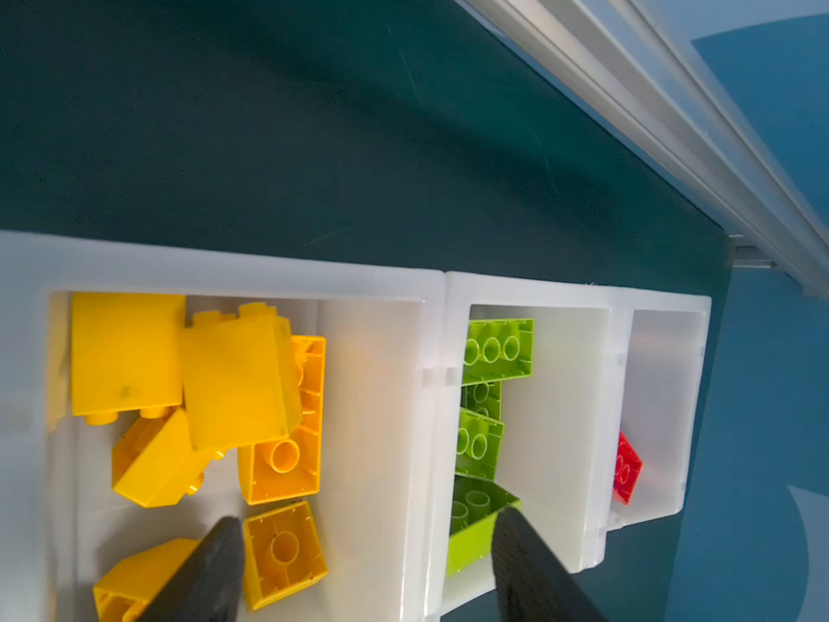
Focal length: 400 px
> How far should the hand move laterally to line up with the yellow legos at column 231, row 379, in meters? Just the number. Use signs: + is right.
-0.046
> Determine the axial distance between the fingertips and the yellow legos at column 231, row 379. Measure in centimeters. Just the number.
4.6
